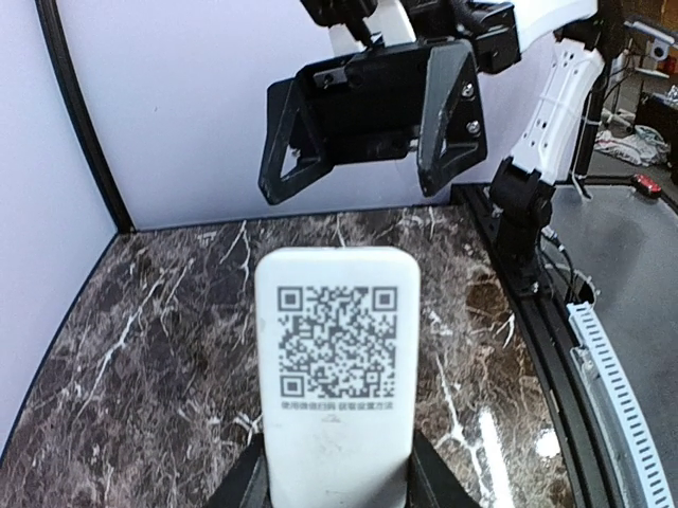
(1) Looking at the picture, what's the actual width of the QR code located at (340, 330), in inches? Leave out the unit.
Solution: 1.0
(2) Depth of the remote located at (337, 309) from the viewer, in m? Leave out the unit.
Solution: 0.075
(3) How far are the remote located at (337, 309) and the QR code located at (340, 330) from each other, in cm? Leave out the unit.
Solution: 0.5
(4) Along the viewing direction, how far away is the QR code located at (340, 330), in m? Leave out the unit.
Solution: 0.075
